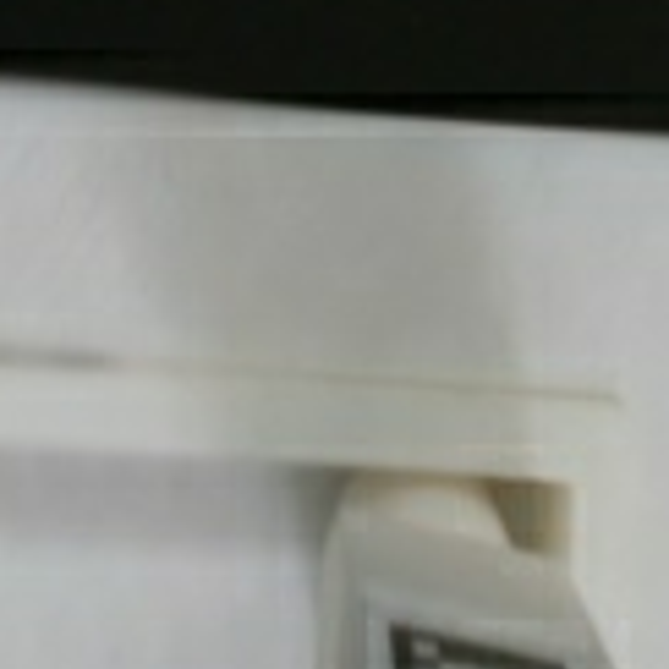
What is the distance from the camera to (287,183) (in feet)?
0.37

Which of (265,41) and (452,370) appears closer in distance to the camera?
(452,370)

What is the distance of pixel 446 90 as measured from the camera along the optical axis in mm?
141

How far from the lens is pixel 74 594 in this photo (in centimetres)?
14.5

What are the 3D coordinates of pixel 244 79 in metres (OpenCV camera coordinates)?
(-0.014, -0.023, 0.141)

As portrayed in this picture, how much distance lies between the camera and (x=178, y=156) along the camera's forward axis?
11.3 centimetres

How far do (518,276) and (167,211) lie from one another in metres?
0.05

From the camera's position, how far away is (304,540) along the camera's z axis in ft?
0.47

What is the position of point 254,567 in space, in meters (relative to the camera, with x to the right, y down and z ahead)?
(-0.013, 0.022, 0.144)

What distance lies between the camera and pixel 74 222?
11.5cm

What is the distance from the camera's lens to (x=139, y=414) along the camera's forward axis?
11.7 cm

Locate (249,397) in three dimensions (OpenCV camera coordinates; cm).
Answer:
(-1.1, 0.5, 11.7)

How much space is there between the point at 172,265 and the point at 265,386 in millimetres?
15

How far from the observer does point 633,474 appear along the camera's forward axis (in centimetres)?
11.8

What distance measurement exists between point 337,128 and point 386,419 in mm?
23

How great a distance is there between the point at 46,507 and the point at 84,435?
0.104 feet

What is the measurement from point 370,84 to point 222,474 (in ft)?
0.14

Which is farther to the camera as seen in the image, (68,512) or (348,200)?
(68,512)

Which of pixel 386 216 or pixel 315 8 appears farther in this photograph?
pixel 315 8

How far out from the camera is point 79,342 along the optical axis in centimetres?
11.6
